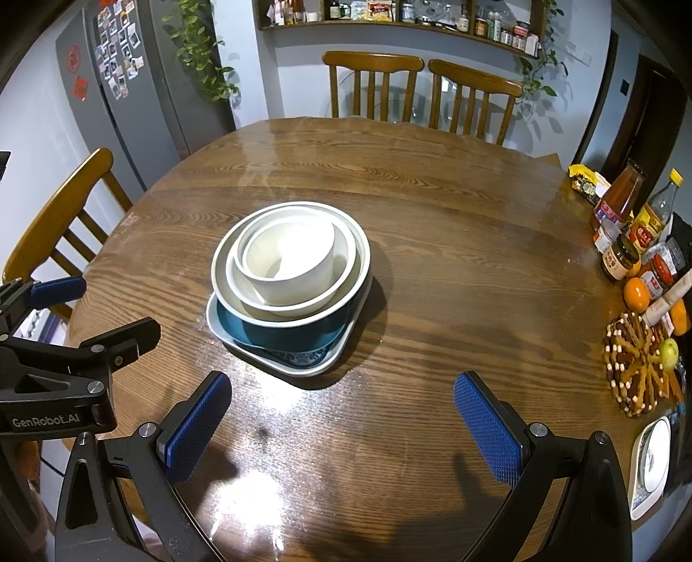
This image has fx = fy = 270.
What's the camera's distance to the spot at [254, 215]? Roughly 24.9 centimeters.
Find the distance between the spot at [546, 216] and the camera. Roughly 35.7 centimeters.
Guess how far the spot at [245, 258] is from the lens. Roughly 20.7 centimeters.
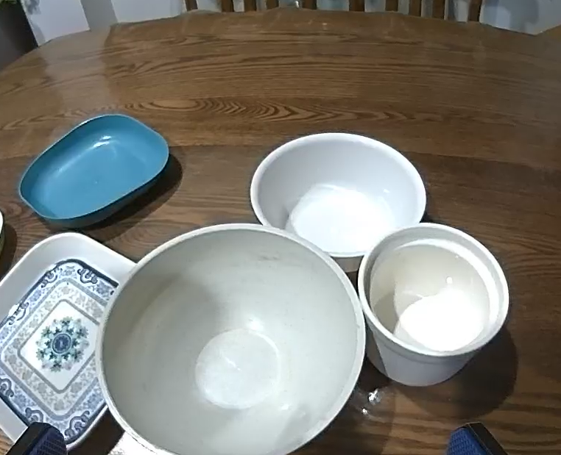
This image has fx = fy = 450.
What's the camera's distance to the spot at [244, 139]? Roughly 41.1 centimeters.
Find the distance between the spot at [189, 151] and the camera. Roughly 40.5 centimeters.
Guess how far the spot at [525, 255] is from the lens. Roughly 31.0 centimeters.
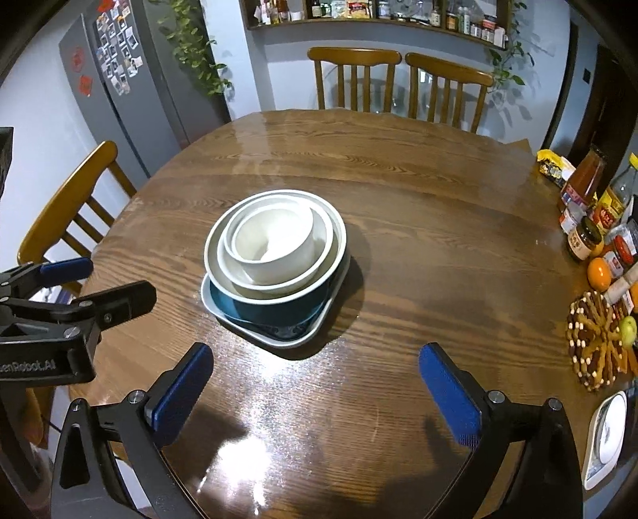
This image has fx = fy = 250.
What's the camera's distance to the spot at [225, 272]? Roughly 21.2 centimeters.
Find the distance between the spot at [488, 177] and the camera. Roughly 36.9 centimeters.
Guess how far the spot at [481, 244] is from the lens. Roughly 28.8 centimeters.
